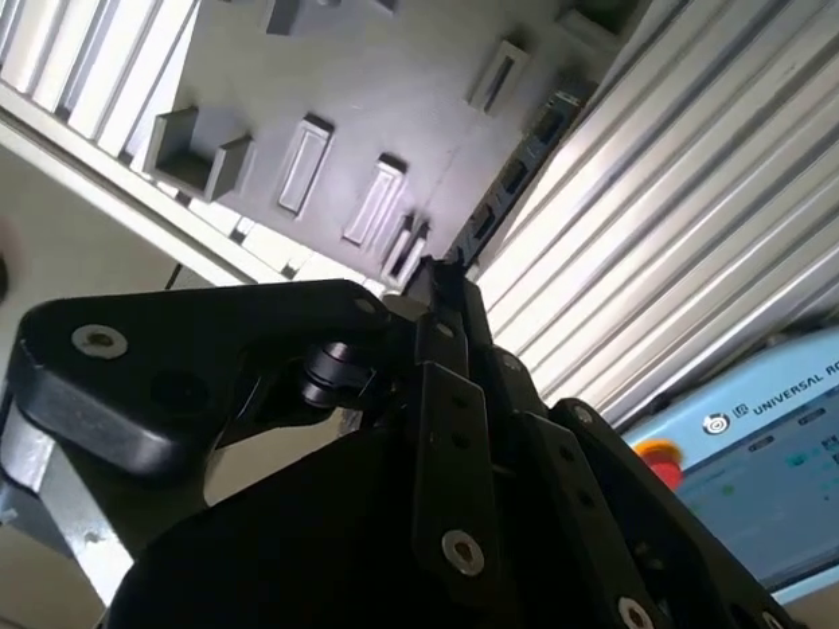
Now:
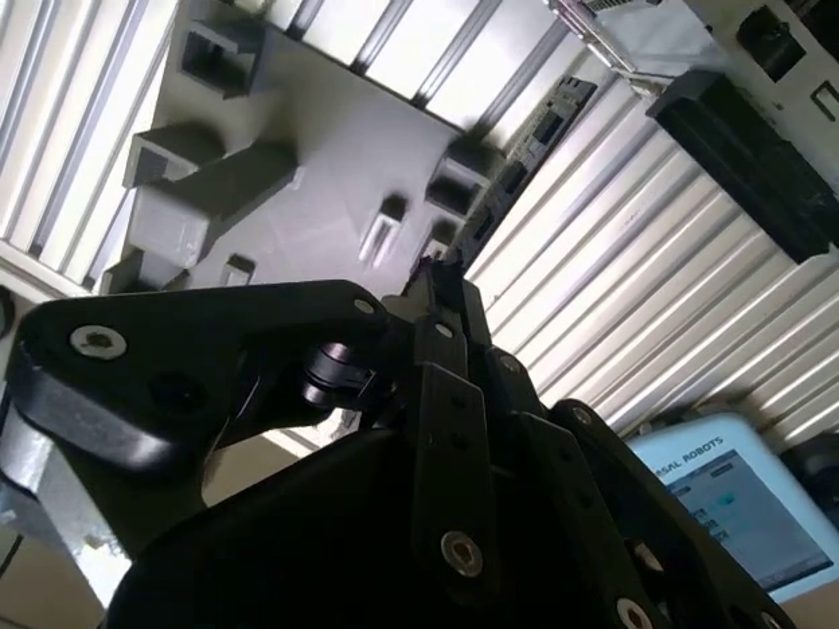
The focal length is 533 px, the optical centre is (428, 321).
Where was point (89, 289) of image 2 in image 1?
[126, 166]
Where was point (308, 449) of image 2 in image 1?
hidden
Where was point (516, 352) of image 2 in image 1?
[633, 246]
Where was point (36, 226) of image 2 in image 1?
[66, 78]
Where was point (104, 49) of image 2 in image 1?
out of view
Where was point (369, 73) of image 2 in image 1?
out of view
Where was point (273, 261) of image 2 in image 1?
[358, 122]
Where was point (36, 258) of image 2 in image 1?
[64, 122]
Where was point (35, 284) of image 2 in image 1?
[60, 158]
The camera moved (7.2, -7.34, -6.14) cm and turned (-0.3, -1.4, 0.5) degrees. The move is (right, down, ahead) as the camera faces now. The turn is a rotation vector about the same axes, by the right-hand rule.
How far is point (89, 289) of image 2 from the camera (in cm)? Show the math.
In image 1: (126, 166)
Lens distortion: small
Corrected for the turn = (126, 166) rotated by (0.3, 1.4, -0.5) degrees = (141, 168)
Shift in y = 168 - 289 = -121 px
Pixels from centre = 168 - 321 = -153 px
Depth = (focal length · move down - pixels from centre · move ahead) / shift = (533 · (-7.34) - (-153) · (-6.14)) / (-121) = (-3912.22 - 939.42) / (-121) = -4851.64 / (-121) = 40.1 cm
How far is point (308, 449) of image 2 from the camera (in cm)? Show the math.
In image 1: hidden, so can't triangulate
Depth by eye ≈ 45.1 cm
